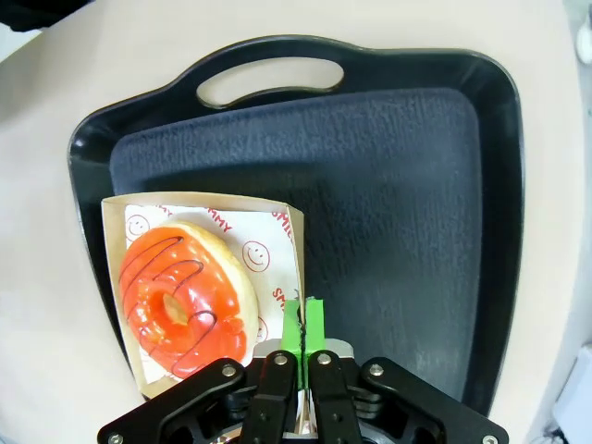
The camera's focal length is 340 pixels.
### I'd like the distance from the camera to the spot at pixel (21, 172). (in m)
Estimated at 0.226 m.

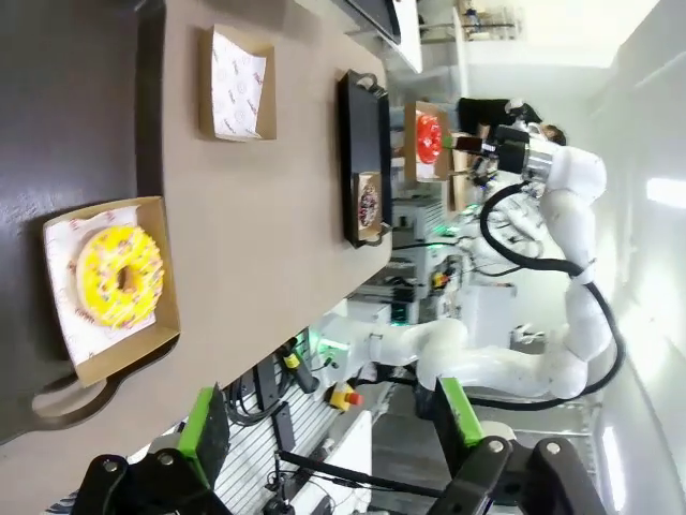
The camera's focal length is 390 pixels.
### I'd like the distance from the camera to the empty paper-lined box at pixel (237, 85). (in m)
Estimated at 0.479 m.

